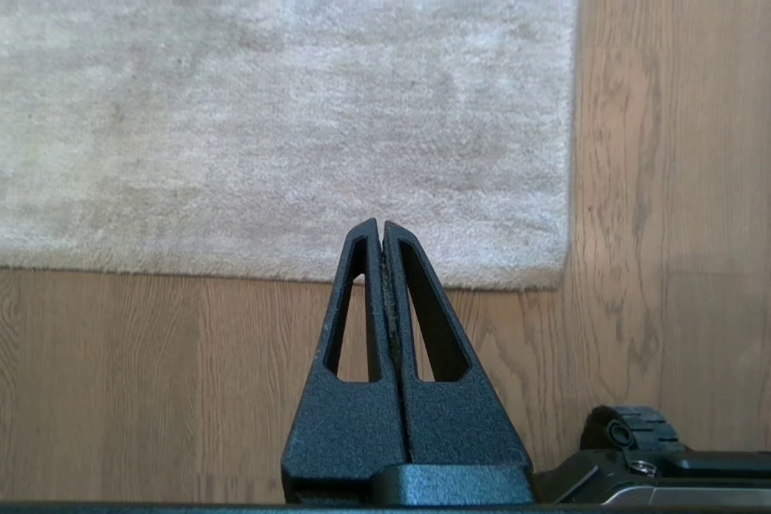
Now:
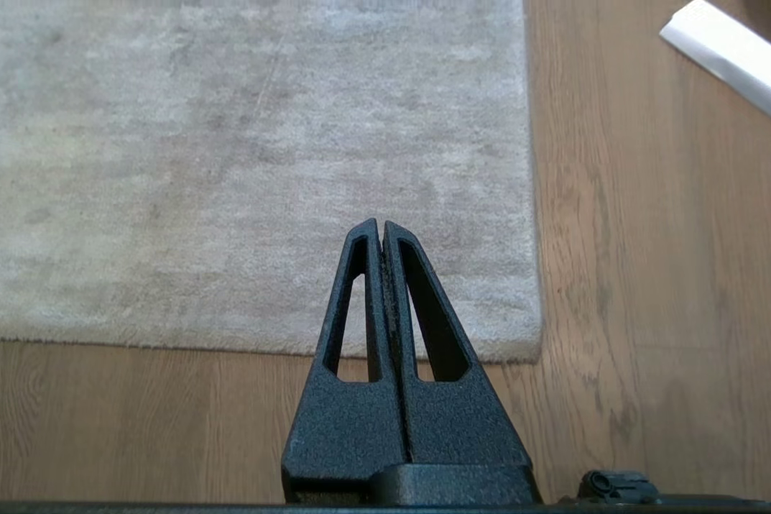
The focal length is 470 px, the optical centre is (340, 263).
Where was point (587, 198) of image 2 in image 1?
[637, 94]
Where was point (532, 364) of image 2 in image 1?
[552, 291]
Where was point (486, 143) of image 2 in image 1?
[521, 22]
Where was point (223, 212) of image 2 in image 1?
[200, 114]
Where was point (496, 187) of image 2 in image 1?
[528, 80]
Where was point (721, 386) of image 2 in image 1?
[756, 315]
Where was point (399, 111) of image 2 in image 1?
out of view
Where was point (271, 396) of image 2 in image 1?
[266, 325]
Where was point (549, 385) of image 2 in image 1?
[568, 313]
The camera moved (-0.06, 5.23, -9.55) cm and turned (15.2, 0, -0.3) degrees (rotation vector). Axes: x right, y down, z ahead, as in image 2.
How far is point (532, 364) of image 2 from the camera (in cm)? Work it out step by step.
In image 1: (552, 291)
Lens distortion: small
Corrected for the turn = (552, 291) rotated by (-15.2, 0, 0.3) degrees = (563, 422)
Shift in y = 422 - 364 = 58 px
Pixels from centre = 422 - 263 = 159 px
Depth = (focal length * move down - pixels from centre * move ahead) / shift = (470 * 5.23 - 159 * (-9.55)) / 58 = (2458.1 - (-1518.45)) / 58 = 3976.55 / 58 = 68.6 cm
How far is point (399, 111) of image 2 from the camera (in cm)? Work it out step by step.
In image 1: out of view, so can't triangulate
Depth ~ 79.6 cm
